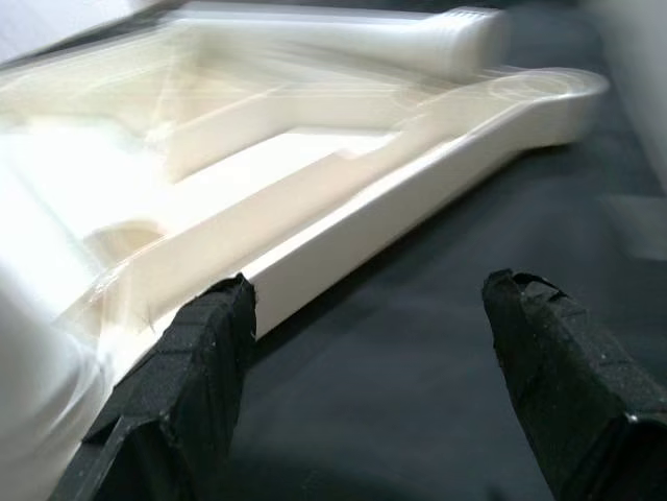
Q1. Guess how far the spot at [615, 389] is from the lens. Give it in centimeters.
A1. 6.1 centimeters

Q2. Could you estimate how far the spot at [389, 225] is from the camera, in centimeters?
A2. 22.6 centimeters

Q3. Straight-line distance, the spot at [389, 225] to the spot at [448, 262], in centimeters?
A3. 3.8 centimeters

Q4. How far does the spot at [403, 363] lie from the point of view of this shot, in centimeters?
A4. 18.2 centimeters

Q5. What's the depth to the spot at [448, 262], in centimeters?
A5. 22.8 centimeters

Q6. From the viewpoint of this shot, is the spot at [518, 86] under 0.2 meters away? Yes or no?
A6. No

